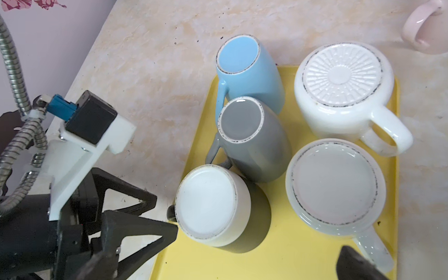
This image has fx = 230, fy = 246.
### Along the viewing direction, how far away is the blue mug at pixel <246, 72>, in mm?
267 millimeters

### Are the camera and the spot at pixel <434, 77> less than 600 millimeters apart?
yes

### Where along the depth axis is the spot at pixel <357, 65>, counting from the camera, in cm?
23.0 centimeters

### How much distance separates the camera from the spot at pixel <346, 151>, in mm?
211 millimeters

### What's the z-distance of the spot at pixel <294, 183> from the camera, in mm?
220 millimeters

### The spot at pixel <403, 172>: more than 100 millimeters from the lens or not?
yes

